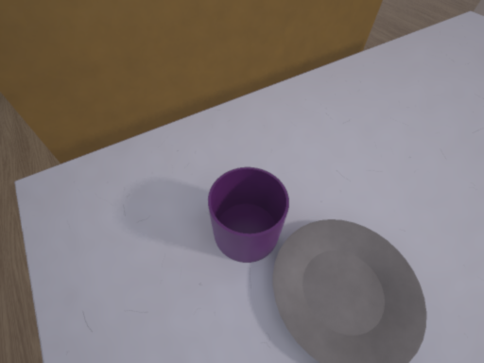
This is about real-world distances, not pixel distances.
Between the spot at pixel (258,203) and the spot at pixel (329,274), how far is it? About 4.6 inches.
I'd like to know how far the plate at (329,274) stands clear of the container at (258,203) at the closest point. About 0.3 inches.
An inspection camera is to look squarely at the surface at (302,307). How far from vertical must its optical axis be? About 26 deg.
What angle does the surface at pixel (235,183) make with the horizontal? About 89 deg.
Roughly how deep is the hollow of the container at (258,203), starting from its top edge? About 2.9 inches.
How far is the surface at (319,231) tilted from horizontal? About 22 deg.
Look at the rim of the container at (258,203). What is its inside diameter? About 3.0 inches.
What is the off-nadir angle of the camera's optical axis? About 36 deg.
